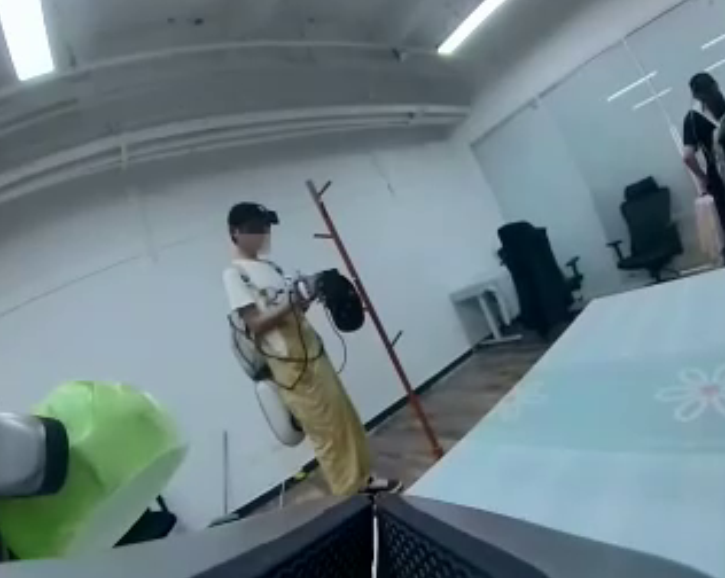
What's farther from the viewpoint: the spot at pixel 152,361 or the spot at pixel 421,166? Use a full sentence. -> Of the spot at pixel 152,361 and the spot at pixel 421,166, the one sitting further away is the spot at pixel 421,166.
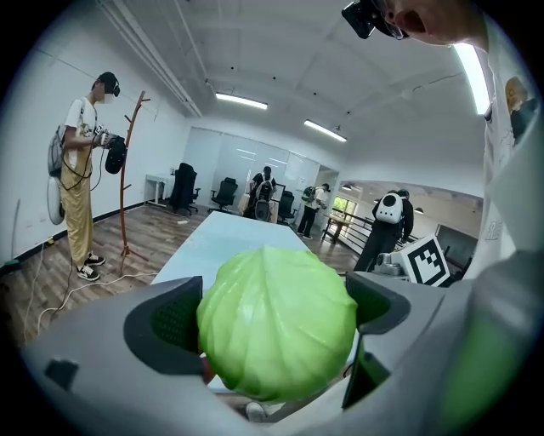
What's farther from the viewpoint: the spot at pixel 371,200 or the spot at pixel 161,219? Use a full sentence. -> Of the spot at pixel 371,200 and the spot at pixel 161,219, the one sitting further away is the spot at pixel 371,200.
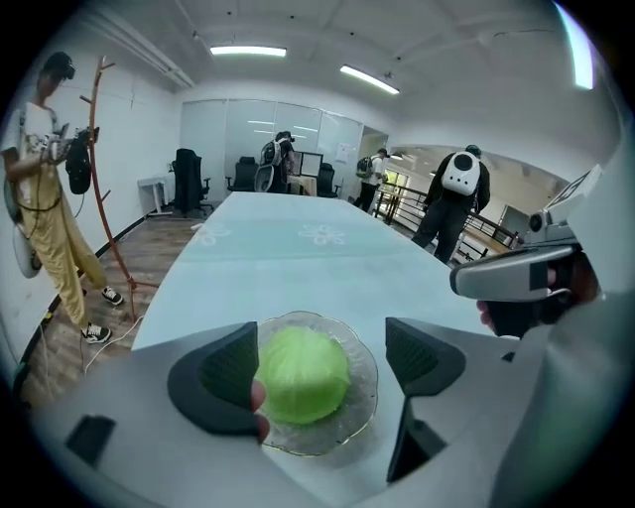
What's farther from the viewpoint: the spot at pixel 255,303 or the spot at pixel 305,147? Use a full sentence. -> Of the spot at pixel 255,303 and the spot at pixel 305,147, the one sitting further away is the spot at pixel 305,147.
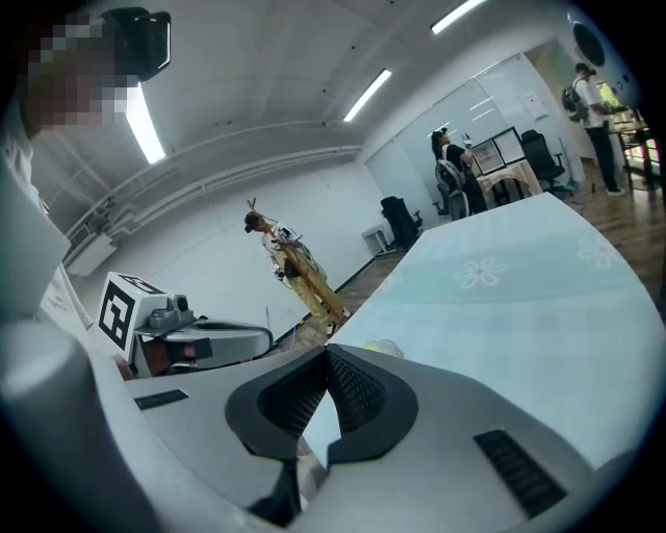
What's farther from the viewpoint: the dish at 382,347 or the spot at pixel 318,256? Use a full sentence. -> Of the dish at 382,347 and the spot at pixel 318,256, the one sitting further away is the spot at pixel 318,256.
